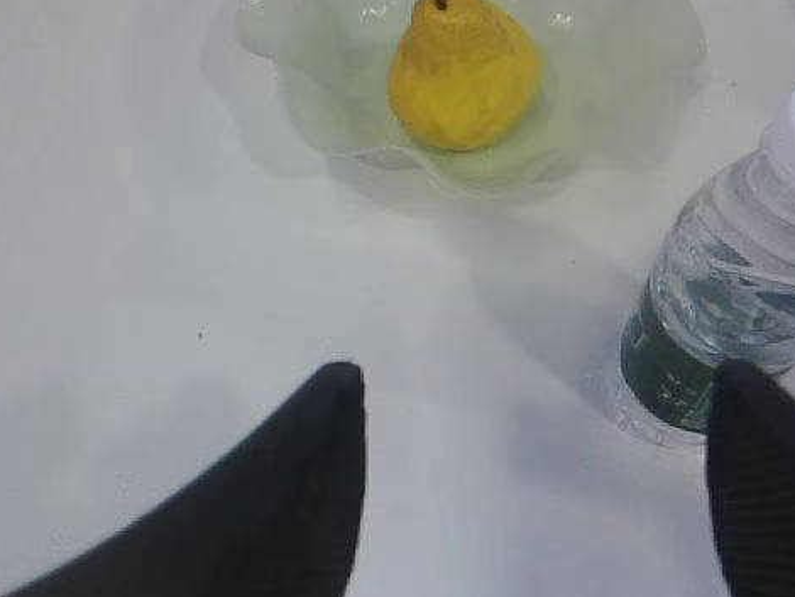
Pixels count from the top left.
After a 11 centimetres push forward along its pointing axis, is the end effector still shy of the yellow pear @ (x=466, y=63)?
yes
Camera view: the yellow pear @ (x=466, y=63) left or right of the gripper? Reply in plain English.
Looks like left.
